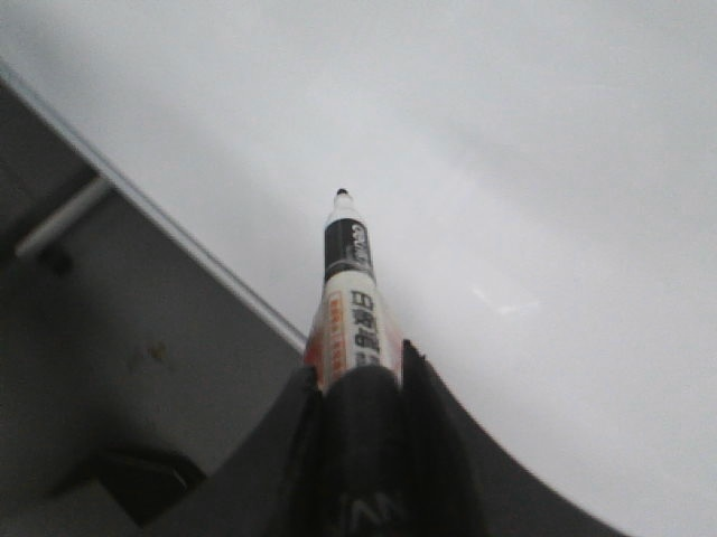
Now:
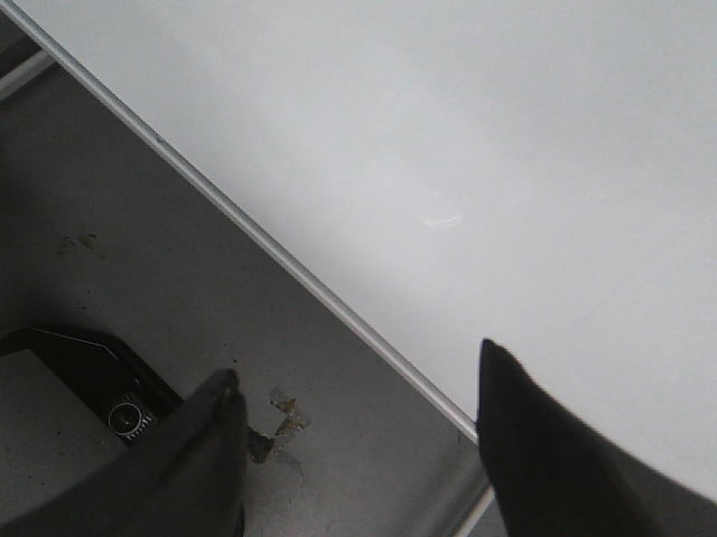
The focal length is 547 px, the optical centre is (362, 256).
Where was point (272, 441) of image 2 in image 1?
out of view
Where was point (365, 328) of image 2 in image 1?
hidden
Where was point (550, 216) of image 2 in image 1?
[678, 331]
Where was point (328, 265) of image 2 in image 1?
hidden
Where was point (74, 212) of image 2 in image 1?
[145, 325]
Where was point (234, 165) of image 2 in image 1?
[290, 282]
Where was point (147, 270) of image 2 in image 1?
[215, 380]
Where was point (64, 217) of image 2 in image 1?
[135, 331]
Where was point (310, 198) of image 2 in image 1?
hidden
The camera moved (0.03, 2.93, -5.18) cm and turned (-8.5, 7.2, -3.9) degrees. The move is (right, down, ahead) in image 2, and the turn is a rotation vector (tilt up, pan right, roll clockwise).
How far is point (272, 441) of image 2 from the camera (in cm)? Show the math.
In image 1: out of view, so can't triangulate
Estimated depth ~ 95.9 cm
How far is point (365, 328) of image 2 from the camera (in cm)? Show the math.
In image 1: hidden, so can't triangulate
Estimated depth ~ 45.8 cm
